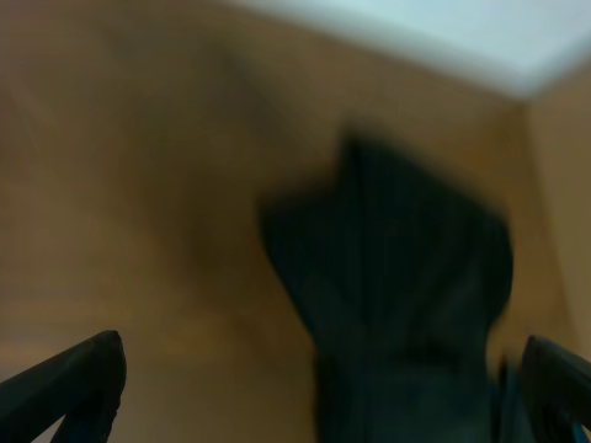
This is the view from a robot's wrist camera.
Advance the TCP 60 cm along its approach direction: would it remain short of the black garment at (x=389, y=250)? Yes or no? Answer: no
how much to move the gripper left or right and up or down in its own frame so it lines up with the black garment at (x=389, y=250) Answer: right: 65 mm, down: 119 mm
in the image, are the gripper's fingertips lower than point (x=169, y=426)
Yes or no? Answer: no
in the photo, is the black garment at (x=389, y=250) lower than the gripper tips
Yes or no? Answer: no
